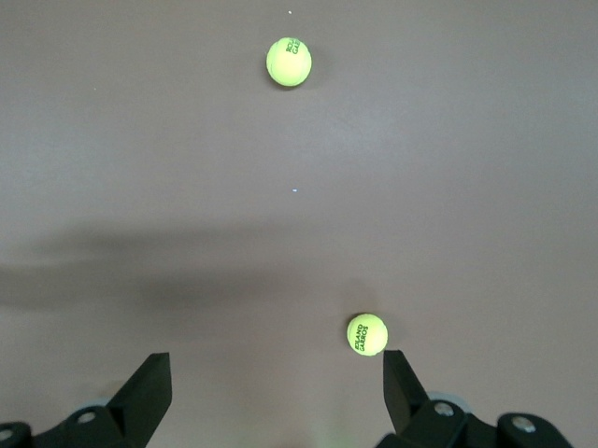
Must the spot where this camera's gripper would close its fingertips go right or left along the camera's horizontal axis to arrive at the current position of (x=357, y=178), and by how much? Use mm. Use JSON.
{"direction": "right", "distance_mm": 106}

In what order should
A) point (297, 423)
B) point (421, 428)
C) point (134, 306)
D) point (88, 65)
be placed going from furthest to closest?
point (297, 423) → point (134, 306) → point (88, 65) → point (421, 428)

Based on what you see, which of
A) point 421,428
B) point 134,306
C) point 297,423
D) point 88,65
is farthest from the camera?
point 297,423

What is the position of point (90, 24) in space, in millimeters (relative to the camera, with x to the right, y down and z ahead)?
(-335, -319, 568)

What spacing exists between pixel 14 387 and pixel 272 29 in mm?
785

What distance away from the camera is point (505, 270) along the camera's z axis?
2.101 feet

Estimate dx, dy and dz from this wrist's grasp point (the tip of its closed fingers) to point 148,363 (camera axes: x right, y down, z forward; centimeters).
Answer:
(-6.5, 0.8, 1.3)

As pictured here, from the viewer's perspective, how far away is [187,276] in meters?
0.63

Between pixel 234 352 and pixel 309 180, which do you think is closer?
pixel 309 180

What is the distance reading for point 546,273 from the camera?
2.107 ft

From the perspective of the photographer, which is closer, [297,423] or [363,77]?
[363,77]

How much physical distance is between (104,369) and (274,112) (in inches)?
21.85

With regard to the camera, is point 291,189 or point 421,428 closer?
point 421,428

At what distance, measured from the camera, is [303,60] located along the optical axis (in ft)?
1.75

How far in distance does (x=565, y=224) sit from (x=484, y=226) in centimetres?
14.5

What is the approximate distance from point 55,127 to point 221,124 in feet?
0.90

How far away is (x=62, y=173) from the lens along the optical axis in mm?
603

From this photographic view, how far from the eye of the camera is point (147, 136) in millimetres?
596

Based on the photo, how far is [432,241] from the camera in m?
0.63

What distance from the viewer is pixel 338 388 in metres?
0.67

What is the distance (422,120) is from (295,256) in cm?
31.2

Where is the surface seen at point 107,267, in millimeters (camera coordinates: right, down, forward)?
(-338, 73, 629)

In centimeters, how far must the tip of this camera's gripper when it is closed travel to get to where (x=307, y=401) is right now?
57.9

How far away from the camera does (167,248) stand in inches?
24.62

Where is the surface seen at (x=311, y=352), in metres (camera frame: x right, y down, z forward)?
(0.019, 0.232, 0.660)

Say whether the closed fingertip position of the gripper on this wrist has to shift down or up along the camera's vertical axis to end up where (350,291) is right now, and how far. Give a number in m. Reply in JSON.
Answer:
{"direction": "down", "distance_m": 0.058}

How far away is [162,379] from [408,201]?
545 millimetres
